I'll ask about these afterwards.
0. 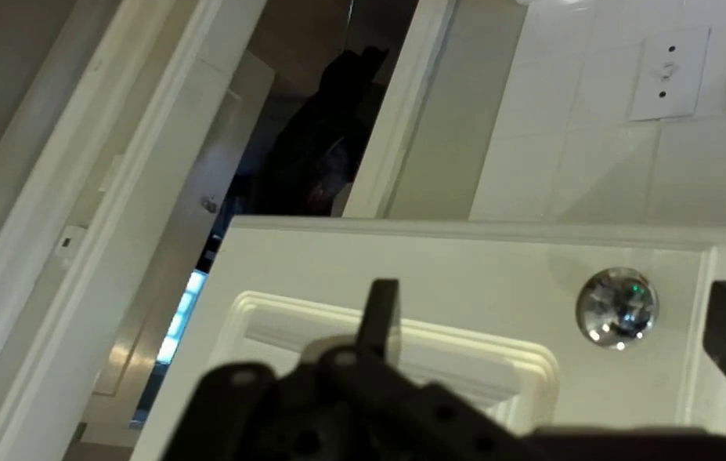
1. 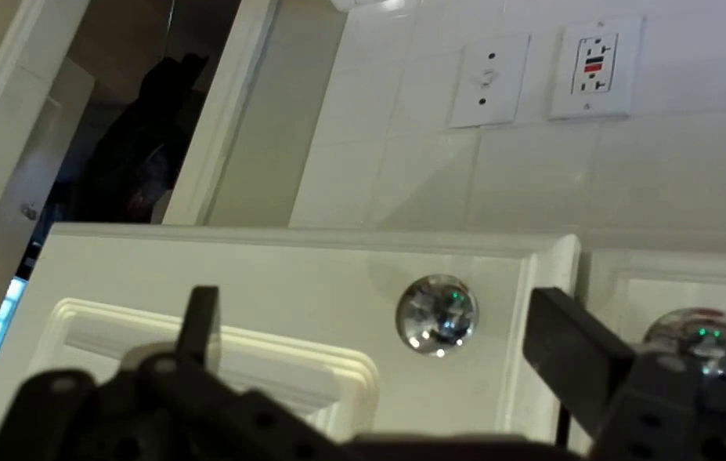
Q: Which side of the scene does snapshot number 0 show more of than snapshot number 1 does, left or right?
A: left
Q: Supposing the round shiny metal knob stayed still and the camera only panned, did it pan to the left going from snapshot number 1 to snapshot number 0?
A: yes
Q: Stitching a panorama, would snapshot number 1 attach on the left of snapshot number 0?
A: no
